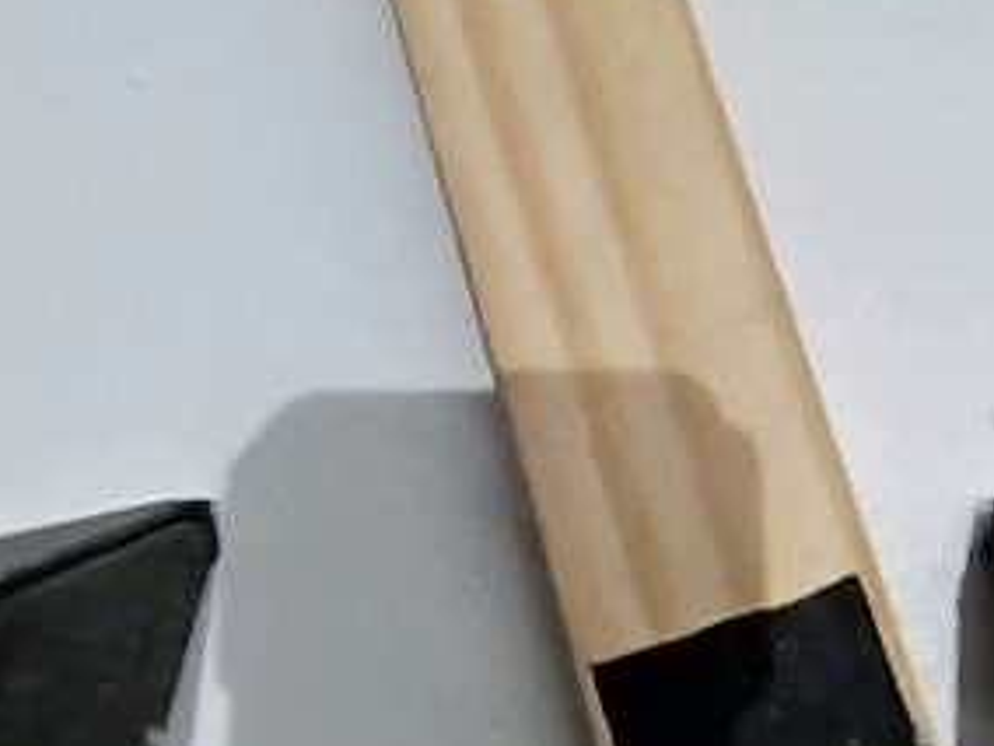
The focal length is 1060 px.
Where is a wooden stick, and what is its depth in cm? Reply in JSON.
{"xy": [754, 709], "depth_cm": 8.9}
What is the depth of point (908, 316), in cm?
11.1
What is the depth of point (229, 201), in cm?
11.3
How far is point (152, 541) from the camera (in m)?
0.089
